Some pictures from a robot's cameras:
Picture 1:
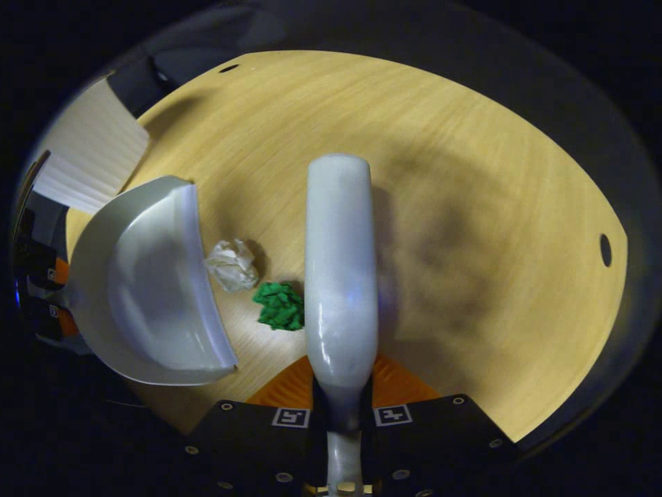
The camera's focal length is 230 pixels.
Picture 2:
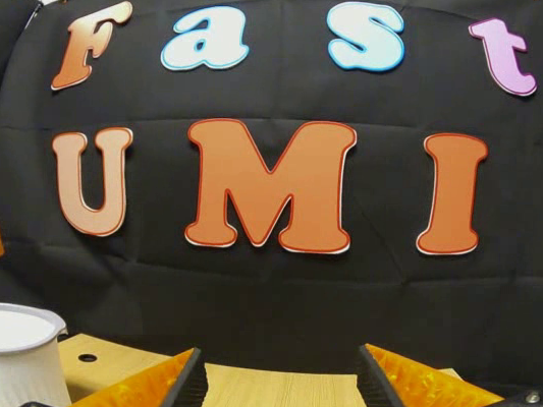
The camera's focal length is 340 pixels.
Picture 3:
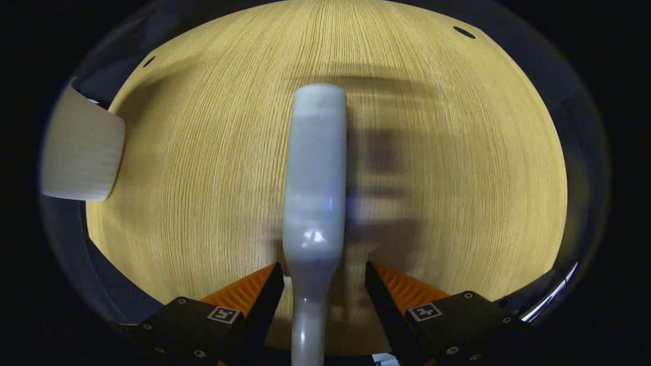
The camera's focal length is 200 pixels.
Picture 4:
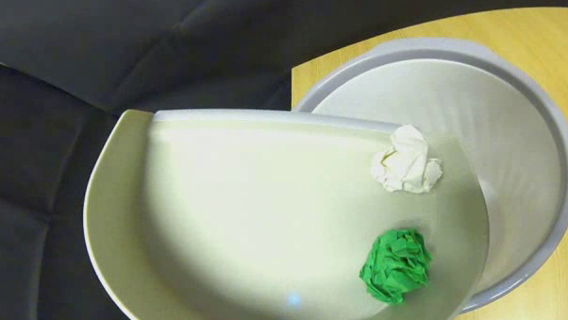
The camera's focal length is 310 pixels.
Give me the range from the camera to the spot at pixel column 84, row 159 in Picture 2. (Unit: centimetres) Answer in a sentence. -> The spot at pixel column 84, row 159 in Picture 2 sits about 67.8 cm away.
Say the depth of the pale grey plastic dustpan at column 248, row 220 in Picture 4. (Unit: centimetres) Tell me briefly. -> It's about 13.7 cm away.
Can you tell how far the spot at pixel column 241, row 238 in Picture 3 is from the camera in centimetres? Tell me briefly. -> 15.2 cm or so.
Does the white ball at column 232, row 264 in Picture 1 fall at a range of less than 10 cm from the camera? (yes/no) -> no
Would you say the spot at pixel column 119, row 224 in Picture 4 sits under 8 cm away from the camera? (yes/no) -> no
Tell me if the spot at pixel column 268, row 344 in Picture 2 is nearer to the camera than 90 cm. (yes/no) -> yes
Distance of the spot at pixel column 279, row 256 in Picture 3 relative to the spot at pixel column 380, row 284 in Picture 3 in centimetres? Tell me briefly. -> Best guess: 8.8 cm.
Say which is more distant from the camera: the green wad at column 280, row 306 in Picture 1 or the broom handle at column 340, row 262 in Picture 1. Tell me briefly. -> My answer is the green wad.
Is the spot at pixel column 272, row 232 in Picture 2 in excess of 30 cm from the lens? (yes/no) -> yes
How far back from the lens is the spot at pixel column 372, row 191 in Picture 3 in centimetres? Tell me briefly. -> I'd say 15.4 cm.
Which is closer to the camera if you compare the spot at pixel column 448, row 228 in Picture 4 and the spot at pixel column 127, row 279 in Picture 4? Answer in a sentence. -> The spot at pixel column 127, row 279 in Picture 4 is in front.
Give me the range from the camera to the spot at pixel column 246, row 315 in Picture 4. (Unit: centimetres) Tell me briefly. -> I'd estimate 11.5 cm.
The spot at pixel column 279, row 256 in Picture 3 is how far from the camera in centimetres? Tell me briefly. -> Close to 14.9 cm.
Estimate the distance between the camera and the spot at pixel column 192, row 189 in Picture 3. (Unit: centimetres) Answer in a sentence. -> The camera is 16.1 cm from the spot at pixel column 192, row 189 in Picture 3.
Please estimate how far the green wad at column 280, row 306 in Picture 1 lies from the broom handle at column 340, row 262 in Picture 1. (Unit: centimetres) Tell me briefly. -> It comes to 6.8 cm.
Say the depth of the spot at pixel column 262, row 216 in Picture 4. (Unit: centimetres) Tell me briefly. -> About 13.7 cm from the camera.
